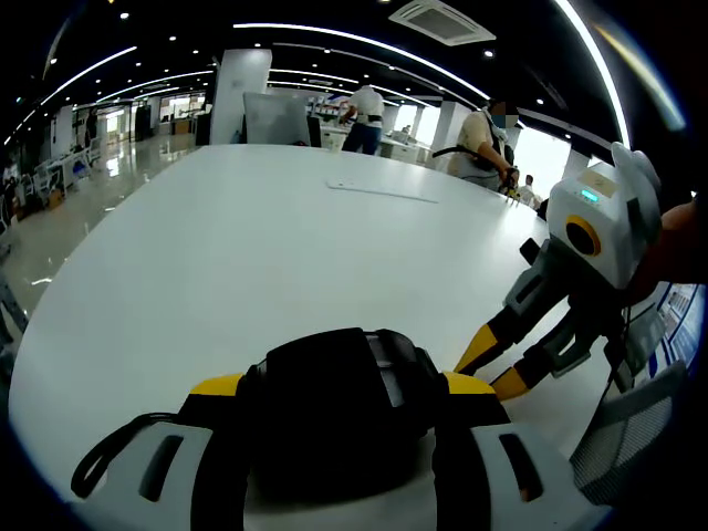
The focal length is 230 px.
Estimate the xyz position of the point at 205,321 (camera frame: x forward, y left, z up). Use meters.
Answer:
(0.164, 0.120, -0.043)

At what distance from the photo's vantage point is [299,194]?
42.8 centimetres

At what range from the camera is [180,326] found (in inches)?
5.98

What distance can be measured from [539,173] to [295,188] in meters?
5.404

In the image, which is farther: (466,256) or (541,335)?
(466,256)

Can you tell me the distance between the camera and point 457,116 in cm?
443.6

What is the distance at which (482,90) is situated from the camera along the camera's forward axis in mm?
3098

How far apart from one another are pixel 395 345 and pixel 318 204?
0.360m

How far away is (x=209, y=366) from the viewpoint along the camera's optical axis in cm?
13.5

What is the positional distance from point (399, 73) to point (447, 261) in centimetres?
562.0

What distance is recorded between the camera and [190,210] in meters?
0.303

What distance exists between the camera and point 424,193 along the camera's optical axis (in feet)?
2.144

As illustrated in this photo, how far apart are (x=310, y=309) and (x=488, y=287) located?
0.256 metres

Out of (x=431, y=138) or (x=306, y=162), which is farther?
(x=431, y=138)

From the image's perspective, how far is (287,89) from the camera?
479.2 centimetres

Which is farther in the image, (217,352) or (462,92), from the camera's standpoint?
(462,92)

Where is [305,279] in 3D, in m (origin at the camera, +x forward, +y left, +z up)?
(0.237, 0.045, -0.010)

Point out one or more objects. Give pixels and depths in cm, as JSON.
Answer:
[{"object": "black tape measure", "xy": [332, 431], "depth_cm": 6.2}]
